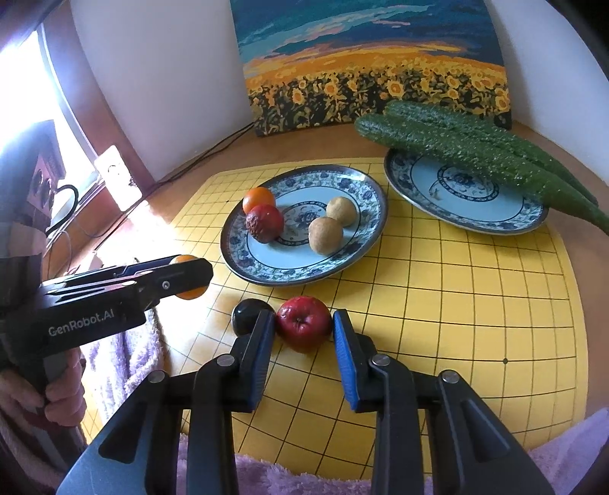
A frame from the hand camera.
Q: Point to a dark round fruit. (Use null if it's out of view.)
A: column 247, row 314
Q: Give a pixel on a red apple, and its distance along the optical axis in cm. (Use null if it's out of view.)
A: column 303, row 321, 11.4 cm
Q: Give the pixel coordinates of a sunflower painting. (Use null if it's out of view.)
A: column 373, row 65
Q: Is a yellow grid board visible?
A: Yes.
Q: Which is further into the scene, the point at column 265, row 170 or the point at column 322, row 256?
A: From the camera's viewpoint, the farther of the point at column 265, row 170 and the point at column 322, row 256 is the point at column 265, row 170.
